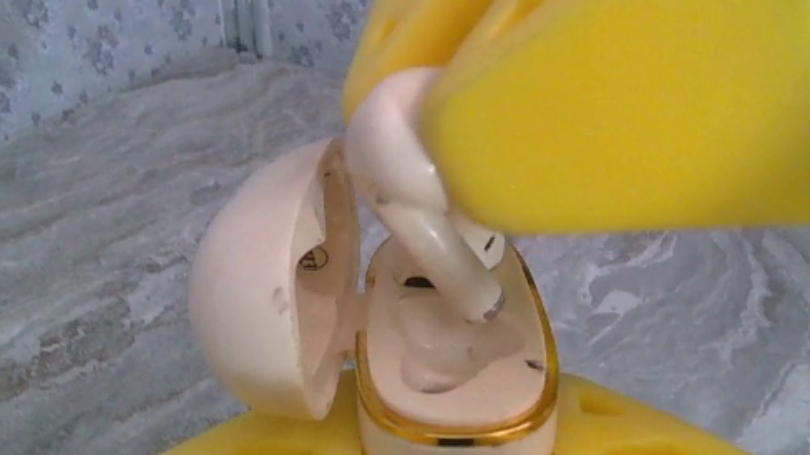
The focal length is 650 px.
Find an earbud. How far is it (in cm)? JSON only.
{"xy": [404, 163], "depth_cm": 6.1}
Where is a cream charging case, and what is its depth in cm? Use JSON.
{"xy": [445, 437], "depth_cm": 6.1}
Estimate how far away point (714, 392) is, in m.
0.367
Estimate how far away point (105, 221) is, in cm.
45.9
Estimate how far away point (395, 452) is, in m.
0.062
